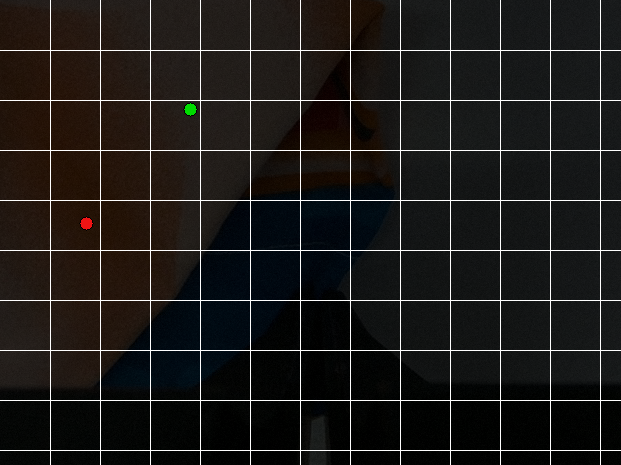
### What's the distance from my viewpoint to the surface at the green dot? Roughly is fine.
About 0.13 meters

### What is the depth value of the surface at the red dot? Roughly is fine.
About 0.14 meters

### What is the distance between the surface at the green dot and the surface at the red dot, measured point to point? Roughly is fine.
About 0.04 meters

